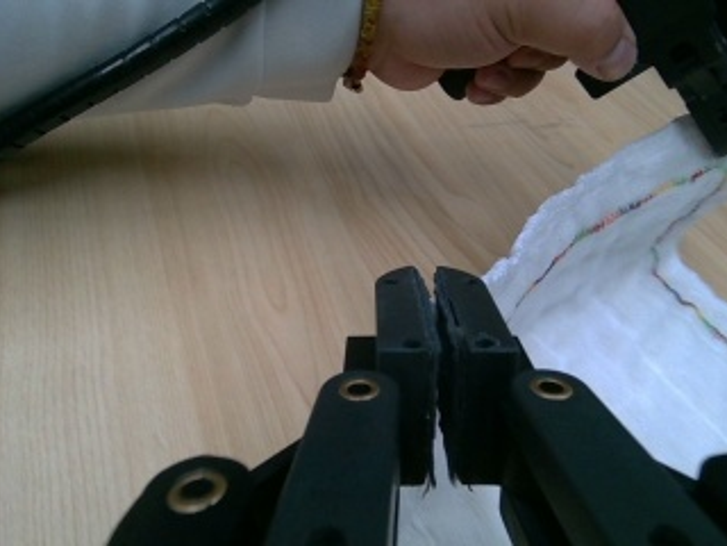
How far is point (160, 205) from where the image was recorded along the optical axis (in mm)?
248

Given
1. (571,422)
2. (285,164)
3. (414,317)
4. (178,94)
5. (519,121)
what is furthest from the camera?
(519,121)

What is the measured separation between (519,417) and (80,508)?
15.7 cm

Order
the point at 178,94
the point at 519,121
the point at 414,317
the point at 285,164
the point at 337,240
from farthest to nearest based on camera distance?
the point at 519,121 > the point at 285,164 > the point at 337,240 > the point at 178,94 > the point at 414,317

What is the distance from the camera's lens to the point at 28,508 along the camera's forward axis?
15.9cm

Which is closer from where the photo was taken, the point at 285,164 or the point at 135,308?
the point at 135,308

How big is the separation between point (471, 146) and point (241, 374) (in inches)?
8.64

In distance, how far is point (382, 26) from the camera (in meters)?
0.21

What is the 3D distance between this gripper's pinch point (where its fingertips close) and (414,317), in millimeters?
27

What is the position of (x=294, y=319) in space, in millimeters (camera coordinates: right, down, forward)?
(-30, 21, 220)

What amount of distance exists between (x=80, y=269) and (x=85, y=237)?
0.02 meters

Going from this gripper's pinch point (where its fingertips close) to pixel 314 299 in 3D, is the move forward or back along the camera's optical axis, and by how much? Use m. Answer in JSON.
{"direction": "forward", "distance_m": 0.117}

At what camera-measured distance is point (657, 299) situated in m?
0.26

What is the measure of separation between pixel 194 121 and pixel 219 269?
0.11 m

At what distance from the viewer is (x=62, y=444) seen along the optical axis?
0.17m

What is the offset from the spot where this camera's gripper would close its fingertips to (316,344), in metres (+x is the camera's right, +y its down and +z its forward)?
(-0.034, 0.024, 0.103)

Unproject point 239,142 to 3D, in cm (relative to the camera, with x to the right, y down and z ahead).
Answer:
(-7.2, -7.6, 29.1)

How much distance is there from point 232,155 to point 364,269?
0.10 m

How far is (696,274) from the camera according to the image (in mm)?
288

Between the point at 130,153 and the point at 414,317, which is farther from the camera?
the point at 130,153

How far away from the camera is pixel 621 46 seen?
7.13 inches

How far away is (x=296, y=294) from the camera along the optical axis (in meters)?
0.23

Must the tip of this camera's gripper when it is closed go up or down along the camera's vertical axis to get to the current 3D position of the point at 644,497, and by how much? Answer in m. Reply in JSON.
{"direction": "down", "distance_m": 0.016}

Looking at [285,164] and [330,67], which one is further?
[285,164]

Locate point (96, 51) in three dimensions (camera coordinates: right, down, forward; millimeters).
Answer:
(-105, -87, 198)

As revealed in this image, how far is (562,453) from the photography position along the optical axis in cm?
5.6

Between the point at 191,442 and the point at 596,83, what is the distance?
0.728 ft
